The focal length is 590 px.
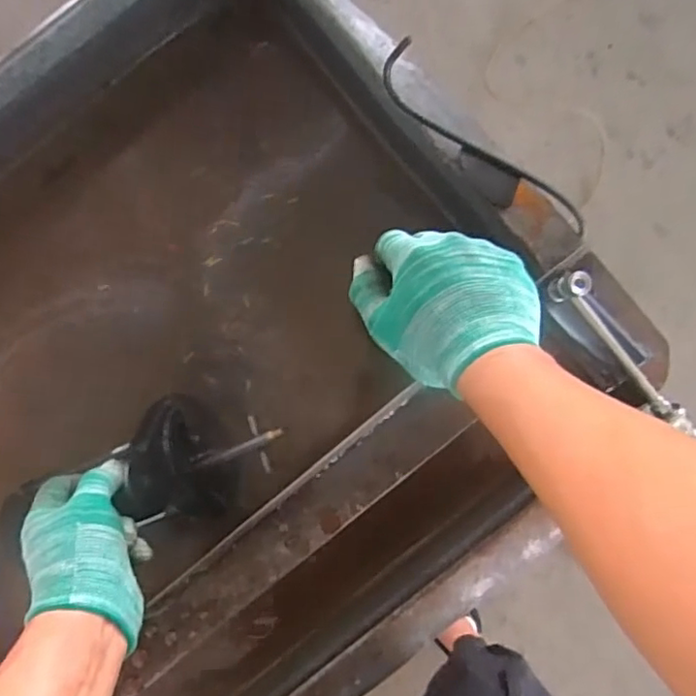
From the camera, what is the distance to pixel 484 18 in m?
1.324

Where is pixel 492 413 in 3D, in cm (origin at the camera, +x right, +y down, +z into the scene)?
(8.3, 3.8, 33.6)

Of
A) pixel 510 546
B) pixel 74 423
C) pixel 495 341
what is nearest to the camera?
pixel 495 341

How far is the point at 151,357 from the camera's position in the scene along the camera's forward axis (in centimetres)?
64.4

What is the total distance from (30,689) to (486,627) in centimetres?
102.4

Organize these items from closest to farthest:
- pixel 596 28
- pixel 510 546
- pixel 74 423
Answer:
pixel 510 546 < pixel 74 423 < pixel 596 28

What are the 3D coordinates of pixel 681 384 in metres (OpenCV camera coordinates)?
(0.691, 0.075, 1.211)

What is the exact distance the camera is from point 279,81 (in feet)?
2.072

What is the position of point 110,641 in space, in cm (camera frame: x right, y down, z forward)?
(-14.8, 18.2, 36.4)

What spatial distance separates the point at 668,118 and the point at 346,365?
1.011 meters

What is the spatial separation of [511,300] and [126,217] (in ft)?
1.508

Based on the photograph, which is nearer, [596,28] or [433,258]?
[433,258]

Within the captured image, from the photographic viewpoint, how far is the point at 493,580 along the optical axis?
0.446 metres

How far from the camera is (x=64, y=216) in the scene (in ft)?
2.123

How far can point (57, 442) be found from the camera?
0.629 metres

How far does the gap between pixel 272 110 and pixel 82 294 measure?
291mm

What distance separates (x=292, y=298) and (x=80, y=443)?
0.275m

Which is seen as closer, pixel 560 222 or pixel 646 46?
pixel 560 222

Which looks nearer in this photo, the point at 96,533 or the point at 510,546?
the point at 96,533

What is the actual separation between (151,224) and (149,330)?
11.8 cm

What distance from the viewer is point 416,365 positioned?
1.275 ft

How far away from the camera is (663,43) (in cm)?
120.0

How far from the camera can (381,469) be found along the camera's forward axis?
0.454 meters
